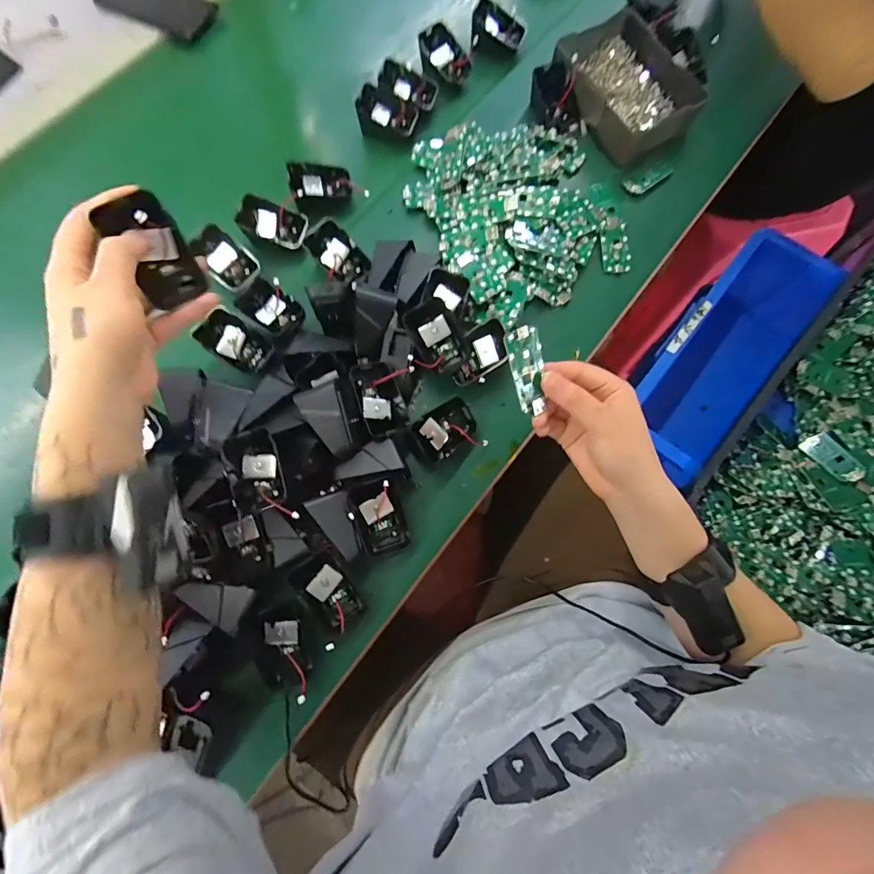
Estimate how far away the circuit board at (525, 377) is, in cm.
31.4
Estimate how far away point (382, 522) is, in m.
0.369
